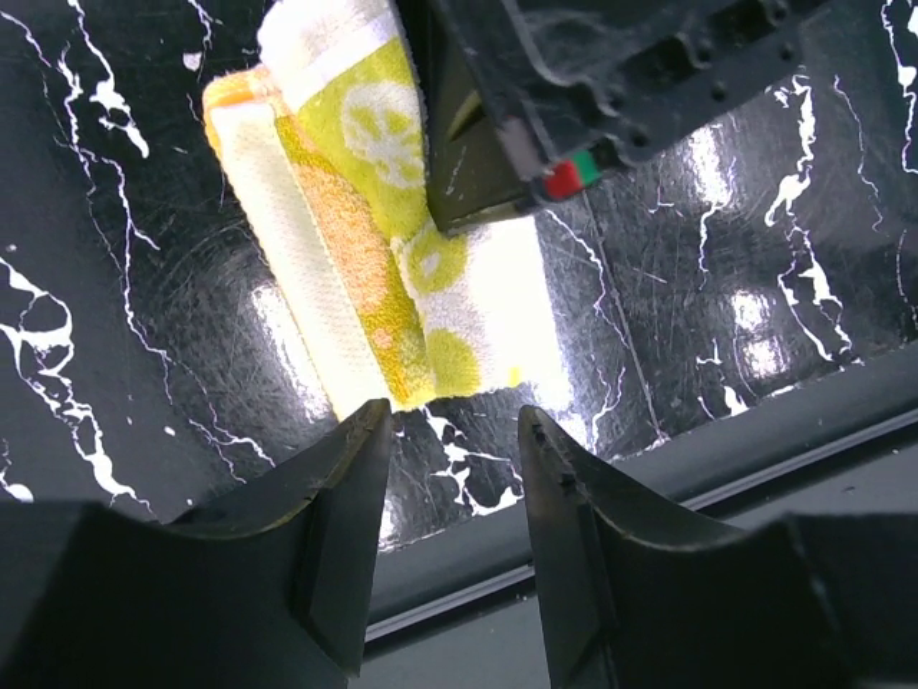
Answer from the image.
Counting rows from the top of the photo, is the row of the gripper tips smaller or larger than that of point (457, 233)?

Larger.

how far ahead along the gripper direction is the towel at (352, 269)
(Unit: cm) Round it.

Roughly 6 centimeters.

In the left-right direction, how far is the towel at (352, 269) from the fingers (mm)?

Left: 35 millimeters.

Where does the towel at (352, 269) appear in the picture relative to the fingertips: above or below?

Above.

